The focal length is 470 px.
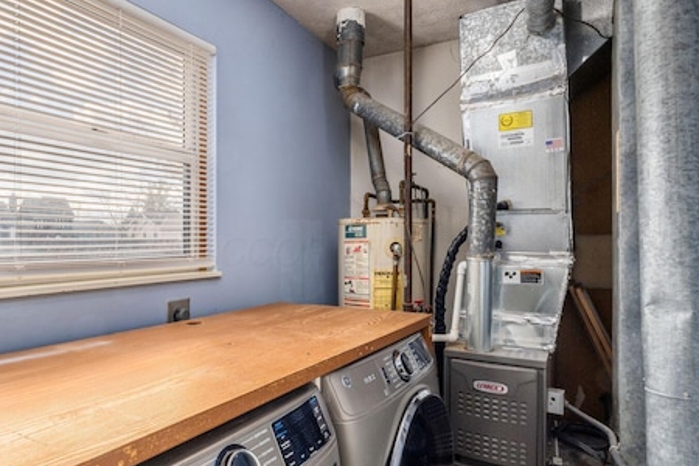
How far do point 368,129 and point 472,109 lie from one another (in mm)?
735

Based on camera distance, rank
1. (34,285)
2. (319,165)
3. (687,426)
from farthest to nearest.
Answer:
(319,165), (34,285), (687,426)

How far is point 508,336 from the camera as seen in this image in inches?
80.9

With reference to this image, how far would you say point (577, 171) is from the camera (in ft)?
8.76

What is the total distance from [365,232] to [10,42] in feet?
5.42

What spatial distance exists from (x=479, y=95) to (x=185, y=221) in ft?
4.77

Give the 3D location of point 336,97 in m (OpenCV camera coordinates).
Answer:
(-0.09, -0.85, 2.99)

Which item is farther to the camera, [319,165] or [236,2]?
[319,165]

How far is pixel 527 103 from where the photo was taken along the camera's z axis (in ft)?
7.08

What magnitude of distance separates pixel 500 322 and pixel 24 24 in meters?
2.02

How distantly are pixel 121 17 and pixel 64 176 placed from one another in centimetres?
61

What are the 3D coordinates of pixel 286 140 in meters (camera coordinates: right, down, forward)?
(-0.34, -0.49, 2.47)

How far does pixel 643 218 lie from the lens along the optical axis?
3.46 feet

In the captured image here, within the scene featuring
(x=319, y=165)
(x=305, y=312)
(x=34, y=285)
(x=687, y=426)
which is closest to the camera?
(x=687, y=426)

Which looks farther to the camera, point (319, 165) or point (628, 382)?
point (319, 165)

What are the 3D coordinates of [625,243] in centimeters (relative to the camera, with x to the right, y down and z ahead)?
(91, 4, 162)

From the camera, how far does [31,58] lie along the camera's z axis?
133 cm

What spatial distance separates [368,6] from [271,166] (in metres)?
1.01

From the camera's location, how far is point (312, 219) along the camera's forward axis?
269 cm

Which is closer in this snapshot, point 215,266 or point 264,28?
point 215,266

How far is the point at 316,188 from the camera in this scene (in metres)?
2.74

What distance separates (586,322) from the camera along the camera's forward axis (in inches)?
99.4

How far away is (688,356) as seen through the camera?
964 mm
